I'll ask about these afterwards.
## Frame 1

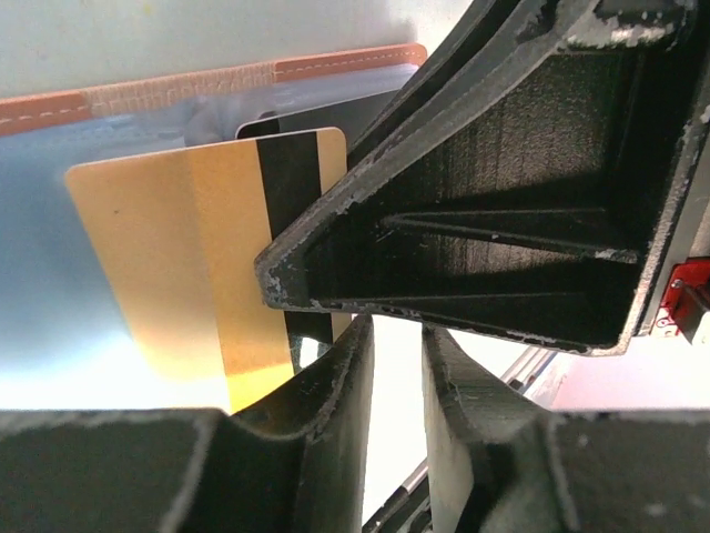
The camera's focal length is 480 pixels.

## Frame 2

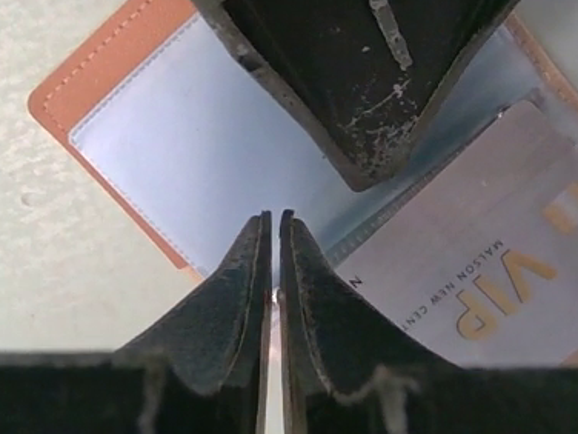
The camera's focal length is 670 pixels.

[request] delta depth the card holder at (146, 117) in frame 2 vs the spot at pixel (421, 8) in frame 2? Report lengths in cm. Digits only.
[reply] 5.0
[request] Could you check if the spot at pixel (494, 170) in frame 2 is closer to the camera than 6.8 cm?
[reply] No.
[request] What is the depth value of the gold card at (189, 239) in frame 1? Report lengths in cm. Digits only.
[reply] 10.7
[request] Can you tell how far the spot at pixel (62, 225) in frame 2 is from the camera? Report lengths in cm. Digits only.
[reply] 17.5
